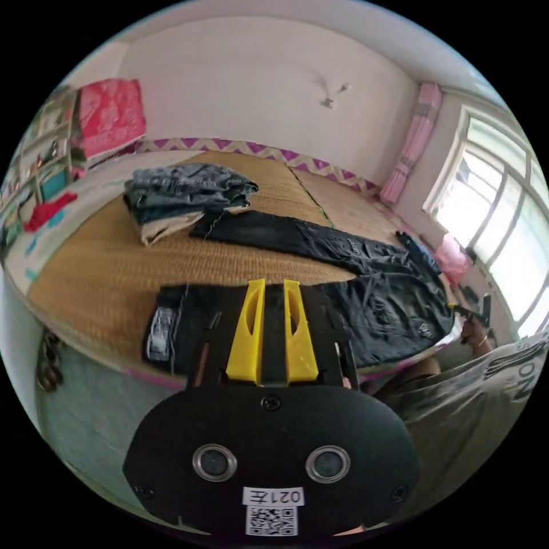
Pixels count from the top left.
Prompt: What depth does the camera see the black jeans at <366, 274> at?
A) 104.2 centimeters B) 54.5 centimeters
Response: B

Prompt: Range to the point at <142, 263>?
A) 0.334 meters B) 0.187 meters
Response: A

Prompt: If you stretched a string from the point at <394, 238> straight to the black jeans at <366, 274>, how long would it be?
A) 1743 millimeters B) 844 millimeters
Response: B

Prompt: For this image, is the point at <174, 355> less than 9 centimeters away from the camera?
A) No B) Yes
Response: A

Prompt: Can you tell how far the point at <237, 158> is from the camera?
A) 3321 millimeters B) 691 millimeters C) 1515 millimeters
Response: C

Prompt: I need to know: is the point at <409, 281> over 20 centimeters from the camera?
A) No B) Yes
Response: B

